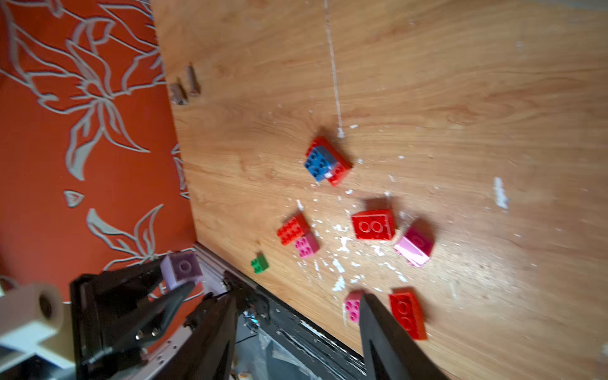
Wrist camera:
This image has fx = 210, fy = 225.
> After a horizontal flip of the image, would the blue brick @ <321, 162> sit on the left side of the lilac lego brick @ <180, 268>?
Yes.
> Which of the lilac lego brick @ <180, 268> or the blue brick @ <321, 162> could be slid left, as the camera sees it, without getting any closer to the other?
The lilac lego brick.
